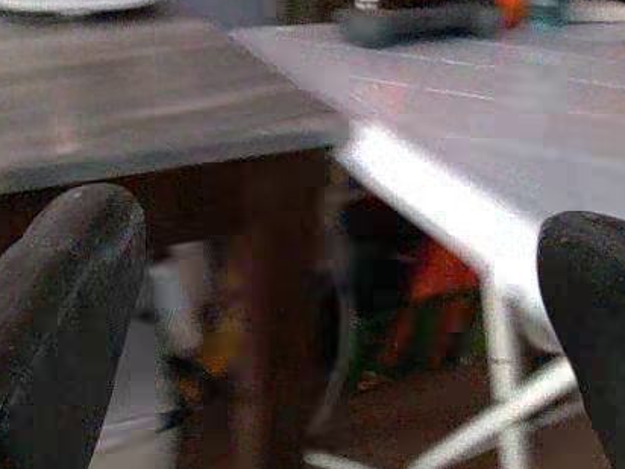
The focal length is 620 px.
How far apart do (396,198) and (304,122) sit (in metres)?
0.095

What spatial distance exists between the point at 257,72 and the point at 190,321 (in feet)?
1.836

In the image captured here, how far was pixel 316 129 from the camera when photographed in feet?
1.480

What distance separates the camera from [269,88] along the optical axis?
0.519m

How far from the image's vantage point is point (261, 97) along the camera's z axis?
1.637 ft

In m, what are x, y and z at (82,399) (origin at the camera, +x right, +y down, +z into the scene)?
(-0.028, 0.020, 0.077)

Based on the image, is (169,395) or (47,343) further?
(169,395)

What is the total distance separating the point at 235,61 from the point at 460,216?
318 millimetres

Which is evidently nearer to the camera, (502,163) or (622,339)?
(622,339)

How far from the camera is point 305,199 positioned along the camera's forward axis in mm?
484

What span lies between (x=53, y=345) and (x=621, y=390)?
0.069 m

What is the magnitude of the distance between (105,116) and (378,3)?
456mm

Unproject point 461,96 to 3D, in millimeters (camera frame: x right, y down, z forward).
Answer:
(129, -119, 526)

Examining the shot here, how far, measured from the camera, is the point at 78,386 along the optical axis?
74mm

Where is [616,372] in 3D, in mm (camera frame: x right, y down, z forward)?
(39, 18, 81)

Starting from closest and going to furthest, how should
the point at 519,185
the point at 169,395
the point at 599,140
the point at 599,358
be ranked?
the point at 599,358, the point at 519,185, the point at 599,140, the point at 169,395

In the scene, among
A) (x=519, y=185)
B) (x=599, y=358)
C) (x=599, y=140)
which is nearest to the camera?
(x=599, y=358)

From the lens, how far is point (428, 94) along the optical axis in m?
0.527

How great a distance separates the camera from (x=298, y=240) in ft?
1.668

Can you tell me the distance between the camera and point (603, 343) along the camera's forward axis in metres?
0.085

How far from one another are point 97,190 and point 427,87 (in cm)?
48.6

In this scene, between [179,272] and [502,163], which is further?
[179,272]

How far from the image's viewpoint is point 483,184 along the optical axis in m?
0.381
